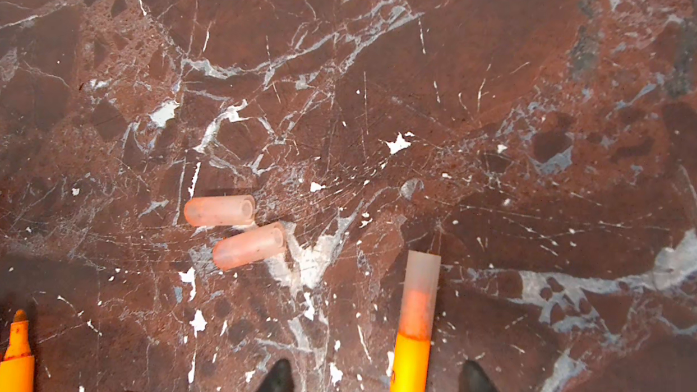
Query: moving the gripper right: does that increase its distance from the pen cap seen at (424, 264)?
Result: No
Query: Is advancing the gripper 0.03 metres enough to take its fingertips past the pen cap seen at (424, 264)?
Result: No
